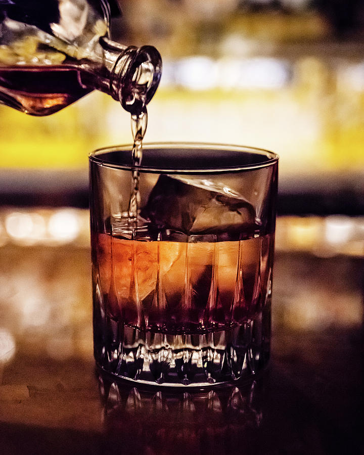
The real width of the bottle neck at (131,74) is roughly 1.2 inches.
Of the glass rim at (191,146) and the glass base at (183,353), the one with the larger depth is the glass rim.
At full length, the pouring liquid stream at (136,163) measures close to 2.1 inches.
The actual length of the glass base at (183,353) is close to 2.9 inches.
The distance separating the pouring liquid stream at (136,163) and the glass base at (183,353) is roughly 3.7 inches.
Tip to tip, the glass rim at (191,146) measures about 3.4 inches.
